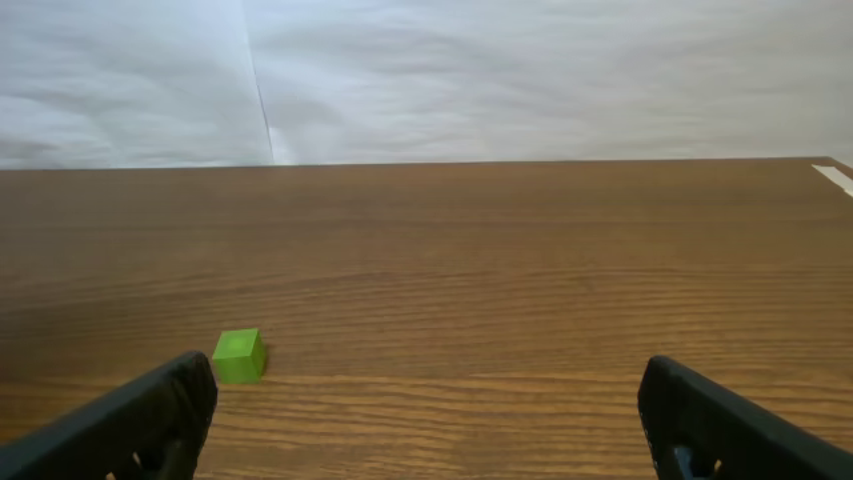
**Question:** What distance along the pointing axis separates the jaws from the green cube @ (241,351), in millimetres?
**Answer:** 152

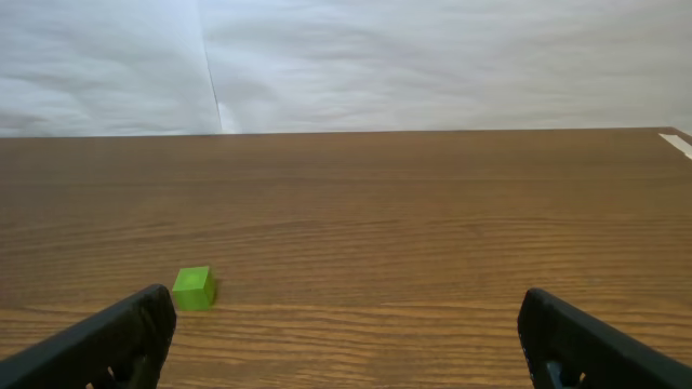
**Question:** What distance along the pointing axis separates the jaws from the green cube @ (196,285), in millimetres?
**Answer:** 151

